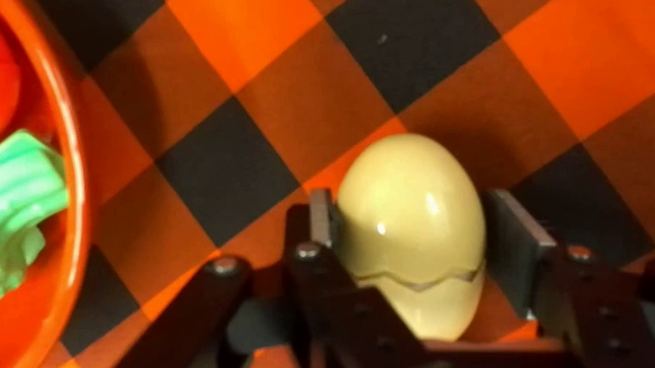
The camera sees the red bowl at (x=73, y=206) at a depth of 14.1 cm.
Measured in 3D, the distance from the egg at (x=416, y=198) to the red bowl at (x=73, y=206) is 9.3 cm.
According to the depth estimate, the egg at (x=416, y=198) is 14.8 cm from the camera.
